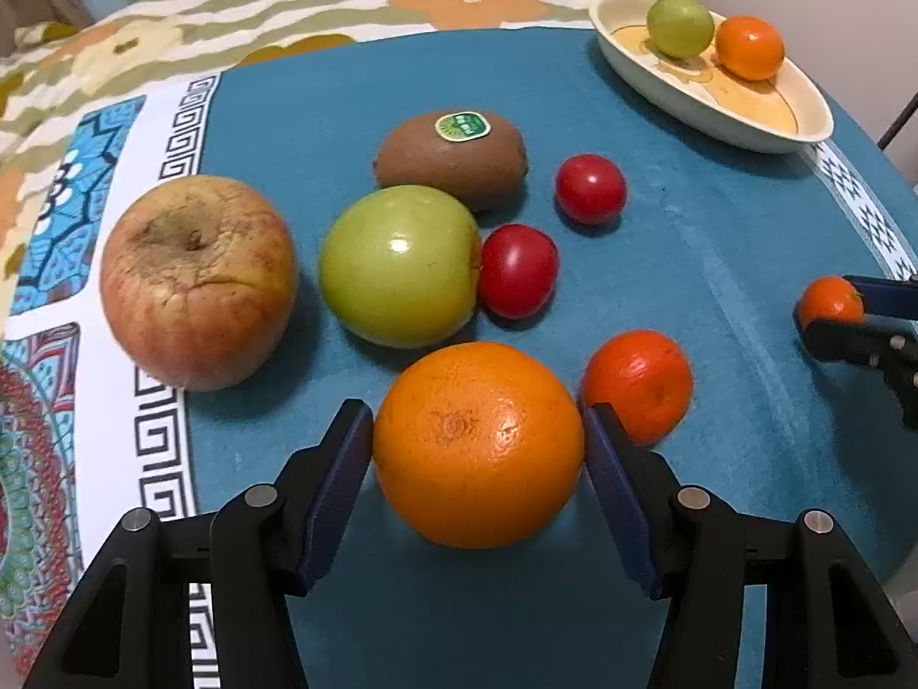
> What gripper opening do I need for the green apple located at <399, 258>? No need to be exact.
Edge to edge, the green apple located at <399, 258> spans 5 cm.
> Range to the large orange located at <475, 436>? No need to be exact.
Looking through the camera, the large orange located at <475, 436> is about 10 cm away.
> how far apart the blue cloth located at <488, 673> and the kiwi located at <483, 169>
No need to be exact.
The distance of the blue cloth located at <488, 673> from the kiwi located at <483, 169> is about 18 cm.
